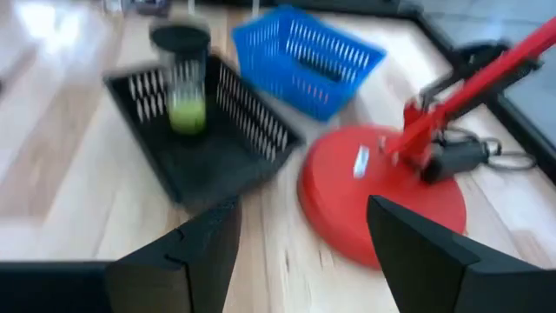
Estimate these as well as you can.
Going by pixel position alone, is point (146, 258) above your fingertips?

No.

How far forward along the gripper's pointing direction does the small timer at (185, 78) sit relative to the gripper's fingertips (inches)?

Approx. 5.9 inches.

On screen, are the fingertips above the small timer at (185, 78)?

No.

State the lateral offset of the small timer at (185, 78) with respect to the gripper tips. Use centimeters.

8.9 centimeters to the left.

